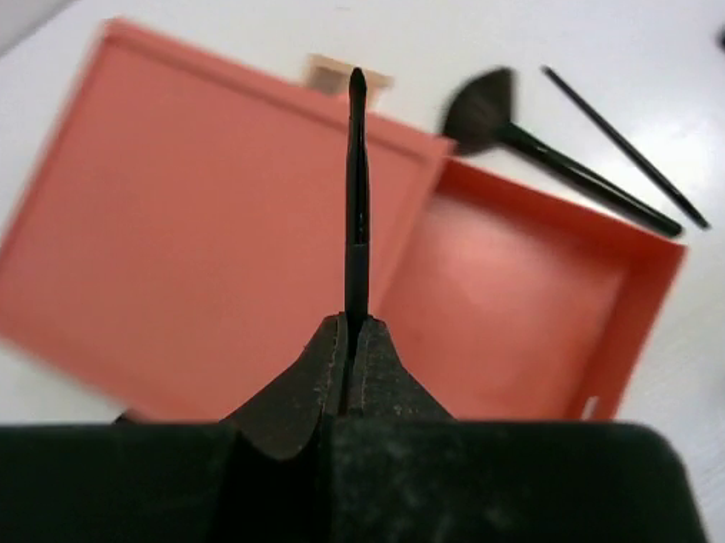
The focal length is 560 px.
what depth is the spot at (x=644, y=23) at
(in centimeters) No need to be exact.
approximately 39 centimeters

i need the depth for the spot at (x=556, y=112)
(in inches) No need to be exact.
approximately 16 inches

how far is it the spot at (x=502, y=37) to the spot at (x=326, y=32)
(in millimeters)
approximately 134 millimeters

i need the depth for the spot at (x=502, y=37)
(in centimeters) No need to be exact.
approximately 41 centimeters

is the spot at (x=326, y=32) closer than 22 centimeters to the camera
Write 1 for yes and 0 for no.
0

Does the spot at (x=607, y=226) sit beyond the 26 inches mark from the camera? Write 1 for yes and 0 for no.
0

